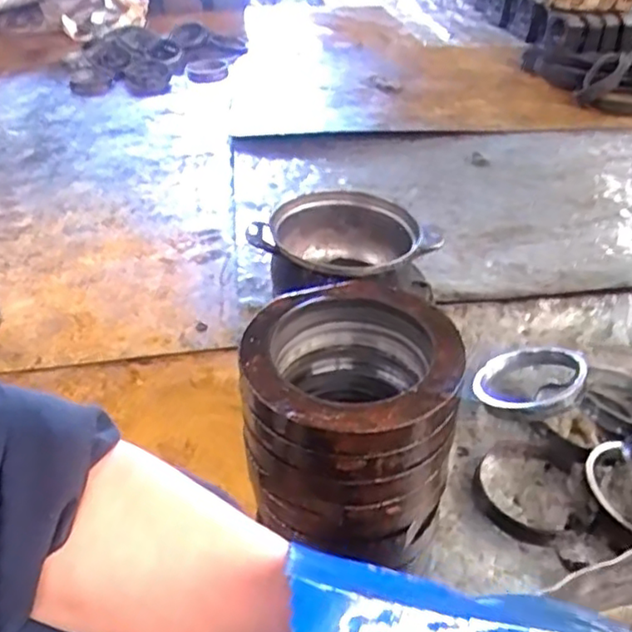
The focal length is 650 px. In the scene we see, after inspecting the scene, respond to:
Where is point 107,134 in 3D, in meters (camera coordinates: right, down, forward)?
(-0.681, -0.594, 2.135)

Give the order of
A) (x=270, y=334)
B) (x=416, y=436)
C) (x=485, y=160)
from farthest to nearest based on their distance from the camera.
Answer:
(x=485, y=160) → (x=270, y=334) → (x=416, y=436)

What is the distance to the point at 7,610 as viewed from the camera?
0.998 feet

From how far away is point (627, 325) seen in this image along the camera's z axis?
3.970ft

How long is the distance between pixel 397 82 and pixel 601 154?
3.140 ft

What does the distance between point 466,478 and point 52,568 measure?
748mm

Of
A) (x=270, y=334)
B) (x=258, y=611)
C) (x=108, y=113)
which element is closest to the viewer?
(x=258, y=611)

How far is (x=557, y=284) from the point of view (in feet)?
4.320

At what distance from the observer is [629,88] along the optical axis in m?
2.165

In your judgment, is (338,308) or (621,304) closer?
(338,308)

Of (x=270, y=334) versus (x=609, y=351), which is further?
(x=609, y=351)

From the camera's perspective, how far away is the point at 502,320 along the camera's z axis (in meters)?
1.198

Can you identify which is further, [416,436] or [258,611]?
[416,436]

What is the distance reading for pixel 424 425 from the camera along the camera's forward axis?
59.0 centimetres

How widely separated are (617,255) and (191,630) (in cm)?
136.7

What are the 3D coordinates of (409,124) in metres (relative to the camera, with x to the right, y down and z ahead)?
(0.321, -0.658, 2.241)

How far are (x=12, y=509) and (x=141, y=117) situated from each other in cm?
218.8

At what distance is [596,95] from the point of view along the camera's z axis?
220.2cm

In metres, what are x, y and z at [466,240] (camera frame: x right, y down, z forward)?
(0.345, -0.172, 1.492)

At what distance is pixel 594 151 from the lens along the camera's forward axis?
6.066ft

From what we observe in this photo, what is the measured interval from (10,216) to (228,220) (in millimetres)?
579

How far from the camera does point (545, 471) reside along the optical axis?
96.7 centimetres

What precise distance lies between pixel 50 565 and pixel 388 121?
208.2 cm
